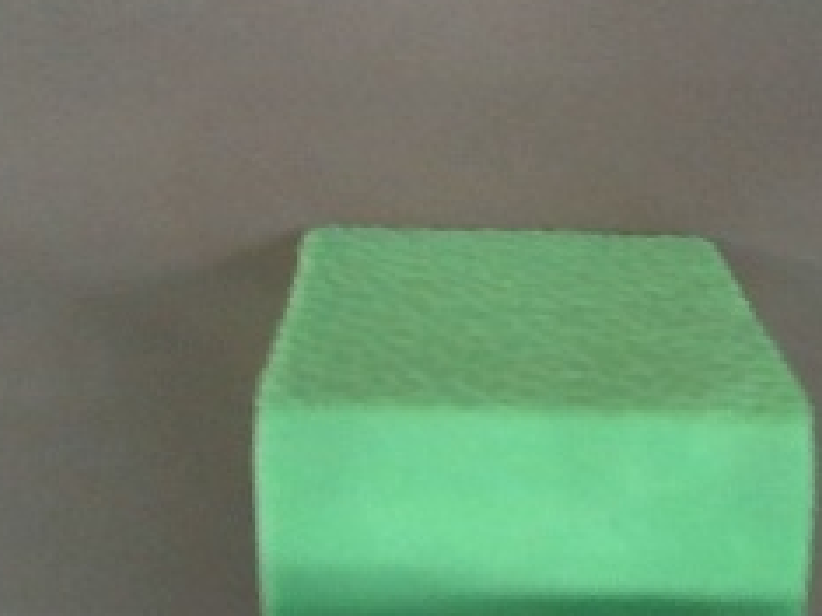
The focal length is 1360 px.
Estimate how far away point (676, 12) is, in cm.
18.3
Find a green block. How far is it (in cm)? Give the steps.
Pixel: (540, 470)
Edges: (261, 542), (807, 552)
Span in pixels = √((807 − 261)² + (552 − 542)²) = 546 px
True span ≈ 5.7 cm
Depth = focal length × true span / span in pixels = 1360 × 5.7 / 546 = 14.2 cm
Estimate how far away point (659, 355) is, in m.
0.153
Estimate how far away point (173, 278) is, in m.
0.197
